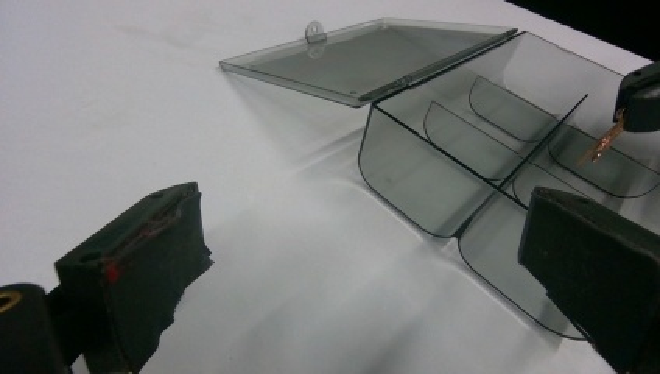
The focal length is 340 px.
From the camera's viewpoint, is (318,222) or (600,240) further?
(318,222)

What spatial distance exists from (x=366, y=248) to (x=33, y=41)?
0.251 meters

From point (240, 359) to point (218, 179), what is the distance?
0.083 meters

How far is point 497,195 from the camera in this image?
0.124m

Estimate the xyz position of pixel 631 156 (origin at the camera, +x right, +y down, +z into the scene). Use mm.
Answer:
(212, -22, 236)

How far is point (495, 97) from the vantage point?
0.257m

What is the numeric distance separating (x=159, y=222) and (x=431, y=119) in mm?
180

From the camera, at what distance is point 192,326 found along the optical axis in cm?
11.8

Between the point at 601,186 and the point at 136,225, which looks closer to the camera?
the point at 136,225

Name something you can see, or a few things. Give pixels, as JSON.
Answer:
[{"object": "clear compartment box", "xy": [497, 156]}]

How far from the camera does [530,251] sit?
7.9cm

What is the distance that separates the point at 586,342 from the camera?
137mm

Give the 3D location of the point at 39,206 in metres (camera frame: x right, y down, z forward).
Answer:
(-0.121, 0.008, 0.139)

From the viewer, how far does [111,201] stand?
0.480 ft

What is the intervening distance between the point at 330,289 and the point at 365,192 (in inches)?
2.24

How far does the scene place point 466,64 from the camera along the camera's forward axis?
0.650 ft

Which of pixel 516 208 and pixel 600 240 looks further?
pixel 516 208

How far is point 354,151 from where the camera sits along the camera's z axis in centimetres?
19.4
